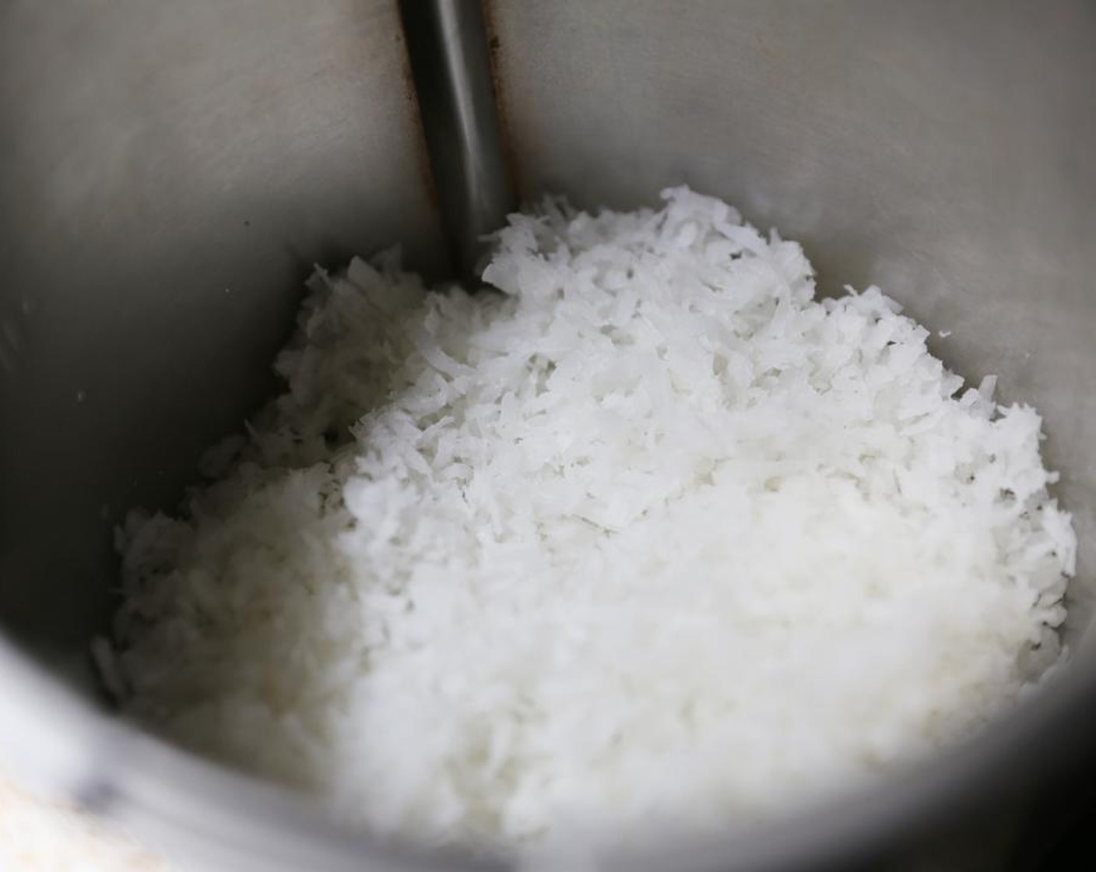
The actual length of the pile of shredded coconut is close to 12.0 centimetres.
